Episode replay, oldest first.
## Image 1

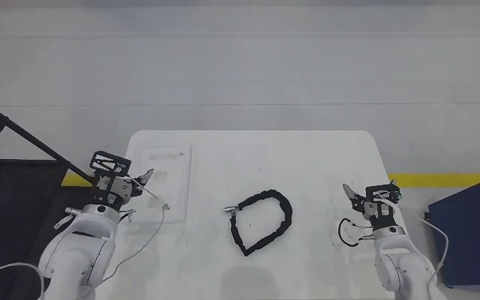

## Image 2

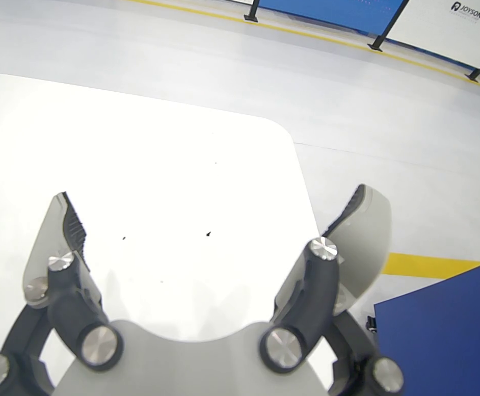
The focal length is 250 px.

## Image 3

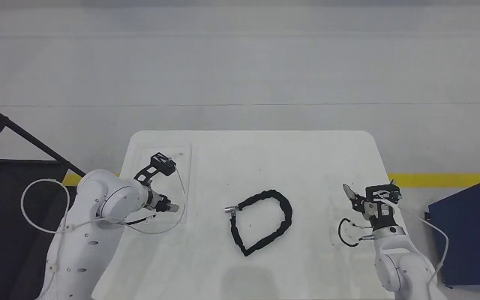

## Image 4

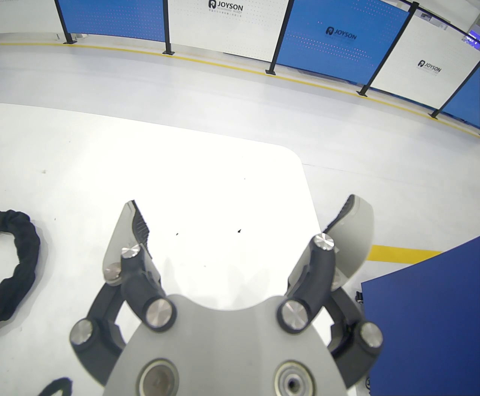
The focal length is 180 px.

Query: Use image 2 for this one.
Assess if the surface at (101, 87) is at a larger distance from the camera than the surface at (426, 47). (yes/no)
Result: no
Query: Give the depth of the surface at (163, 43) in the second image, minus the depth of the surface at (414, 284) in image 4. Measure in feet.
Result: 3.6
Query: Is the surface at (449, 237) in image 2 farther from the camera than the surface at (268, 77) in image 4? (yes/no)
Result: no
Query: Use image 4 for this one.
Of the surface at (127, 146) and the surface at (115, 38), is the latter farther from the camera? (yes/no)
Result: yes
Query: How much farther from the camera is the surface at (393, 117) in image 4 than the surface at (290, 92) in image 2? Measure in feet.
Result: 1.7
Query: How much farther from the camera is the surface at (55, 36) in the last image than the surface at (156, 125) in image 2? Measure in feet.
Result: 6.4
